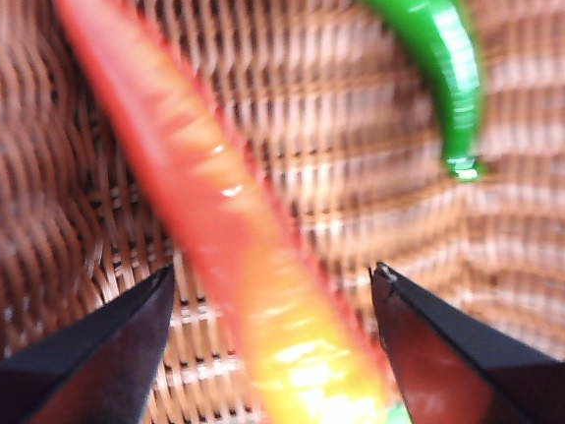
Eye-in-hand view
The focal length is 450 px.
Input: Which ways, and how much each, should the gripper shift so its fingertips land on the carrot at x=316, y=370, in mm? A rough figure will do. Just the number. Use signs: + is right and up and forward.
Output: [10, -18, -8]
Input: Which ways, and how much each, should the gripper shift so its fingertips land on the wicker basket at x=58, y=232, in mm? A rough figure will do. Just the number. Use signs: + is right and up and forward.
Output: [-59, 18, 3]
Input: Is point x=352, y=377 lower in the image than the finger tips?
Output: yes
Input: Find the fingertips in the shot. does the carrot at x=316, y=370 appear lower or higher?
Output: lower
